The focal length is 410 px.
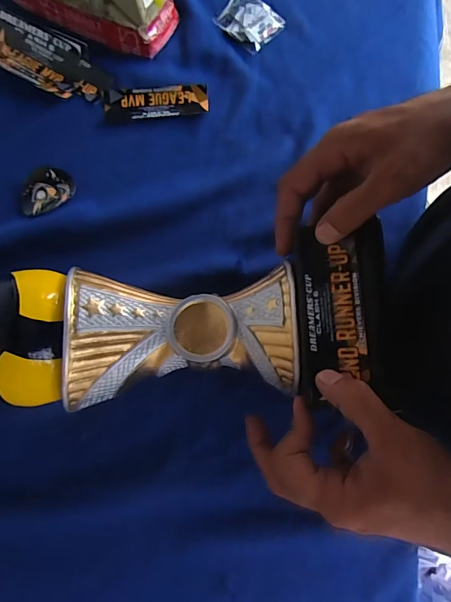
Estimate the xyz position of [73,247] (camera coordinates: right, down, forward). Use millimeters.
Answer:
(-168, -59, 453)

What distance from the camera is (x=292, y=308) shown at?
1.042 ft

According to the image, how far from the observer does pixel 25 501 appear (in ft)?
1.30

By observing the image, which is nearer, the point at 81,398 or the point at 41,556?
the point at 81,398

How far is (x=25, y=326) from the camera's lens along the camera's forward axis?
326 mm

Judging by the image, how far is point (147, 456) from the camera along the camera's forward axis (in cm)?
40.7

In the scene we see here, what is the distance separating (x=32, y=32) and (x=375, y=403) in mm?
576

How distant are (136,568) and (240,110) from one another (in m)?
0.51

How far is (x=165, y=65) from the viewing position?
19.57 inches

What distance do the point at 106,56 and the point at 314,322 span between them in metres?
0.43

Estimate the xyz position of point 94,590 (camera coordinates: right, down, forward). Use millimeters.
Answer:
(-125, 278, 394)

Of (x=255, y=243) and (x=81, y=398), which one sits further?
(x=255, y=243)

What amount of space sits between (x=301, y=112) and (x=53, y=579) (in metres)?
0.56

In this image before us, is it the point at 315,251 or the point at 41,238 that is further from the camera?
the point at 41,238

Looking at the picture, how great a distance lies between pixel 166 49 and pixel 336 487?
511 millimetres

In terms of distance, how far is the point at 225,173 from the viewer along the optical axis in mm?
467

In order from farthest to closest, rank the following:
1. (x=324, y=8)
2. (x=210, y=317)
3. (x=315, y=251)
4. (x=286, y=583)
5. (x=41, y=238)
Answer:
(x=324, y=8), (x=41, y=238), (x=286, y=583), (x=210, y=317), (x=315, y=251)

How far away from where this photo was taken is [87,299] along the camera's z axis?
0.34 meters

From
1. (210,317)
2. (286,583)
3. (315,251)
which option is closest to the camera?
(315,251)

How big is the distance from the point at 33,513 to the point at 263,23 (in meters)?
0.60

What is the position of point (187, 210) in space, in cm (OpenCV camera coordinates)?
(-4.3, -10.1, 45.9)

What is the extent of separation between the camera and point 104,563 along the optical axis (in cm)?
39.5

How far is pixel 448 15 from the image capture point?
1.57 m
